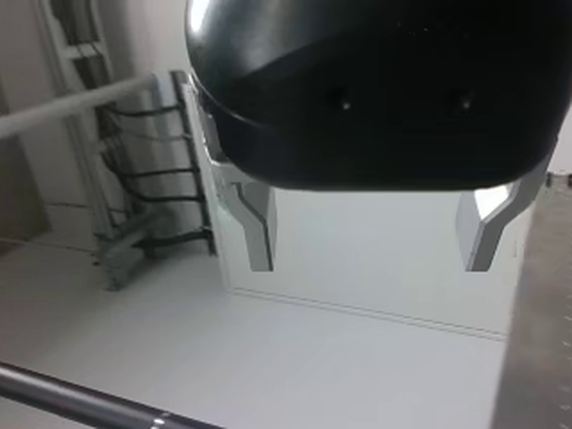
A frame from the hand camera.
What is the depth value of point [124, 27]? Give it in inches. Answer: Around 76.5 in
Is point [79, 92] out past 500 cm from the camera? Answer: No
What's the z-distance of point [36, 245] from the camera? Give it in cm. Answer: Around 245.8 cm
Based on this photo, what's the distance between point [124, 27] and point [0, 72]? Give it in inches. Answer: Around 20.6 in
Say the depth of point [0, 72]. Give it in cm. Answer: Around 209.7 cm
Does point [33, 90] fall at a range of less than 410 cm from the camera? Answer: Yes
